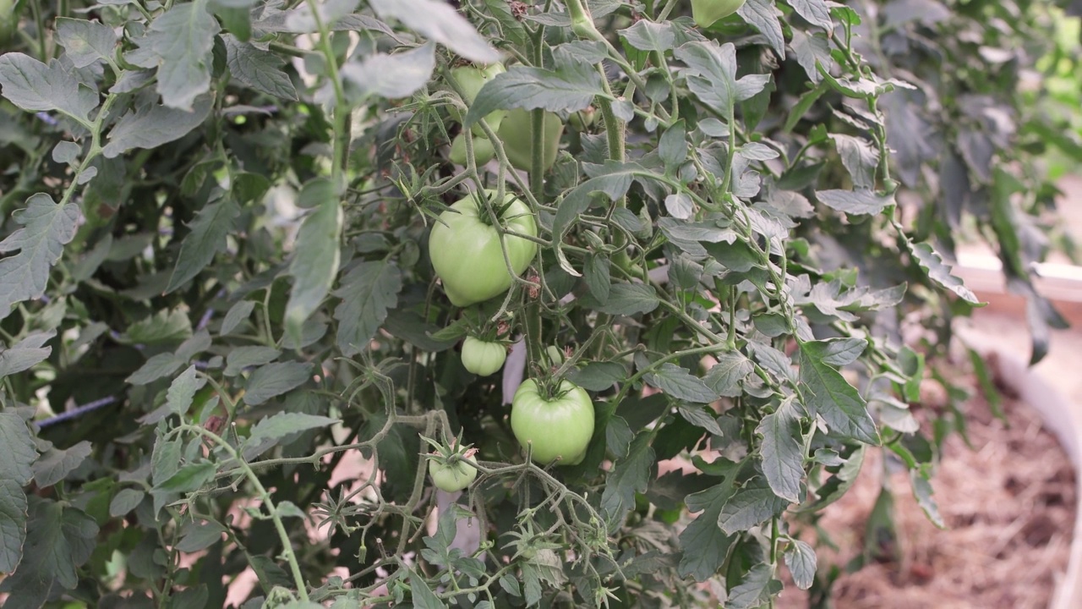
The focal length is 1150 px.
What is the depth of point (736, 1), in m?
0.873
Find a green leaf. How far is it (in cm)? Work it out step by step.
Location: (314, 263)
Edge pixels: (293, 339), (333, 197)
Size in pixels = sqrt((333 - 293)**2 + (339 - 197)**2) = 148 px
Actual size ~ 8.0 cm
Distance = focal length * actual size / size in pixels = 1150 * 8.0 / 148 = 62.2 cm
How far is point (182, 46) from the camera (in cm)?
74.1
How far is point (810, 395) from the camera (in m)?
0.861
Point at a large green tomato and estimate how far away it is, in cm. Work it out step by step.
Location: (479, 249)
Edge pixels: (444, 290), (521, 200)
Size in pixels = sqrt((521 - 444)**2 + (290 - 200)**2) = 118 px
Actual size ~ 8.9 cm
Distance = focal length * actual size / size in pixels = 1150 * 8.9 / 118 = 86.7 cm
